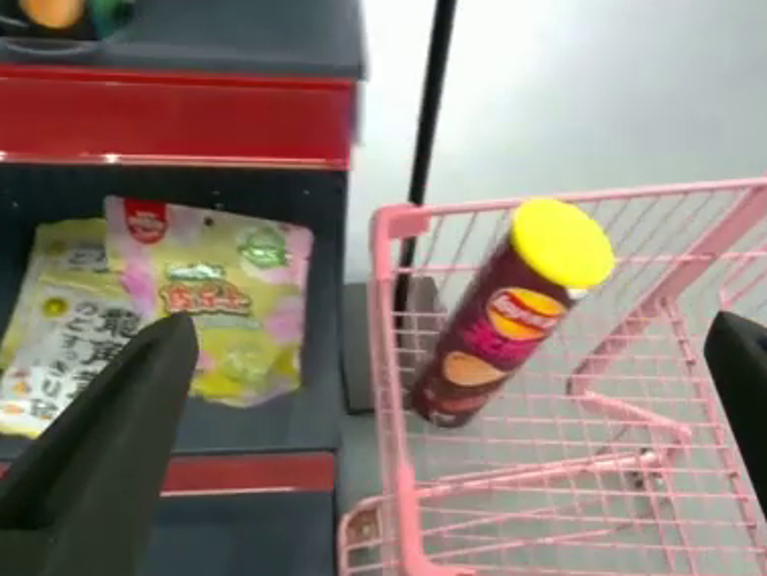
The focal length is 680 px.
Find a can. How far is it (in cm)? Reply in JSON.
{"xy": [550, 263], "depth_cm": 40.8}
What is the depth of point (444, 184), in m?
1.64
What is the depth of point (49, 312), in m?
0.66
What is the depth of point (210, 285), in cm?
55.7
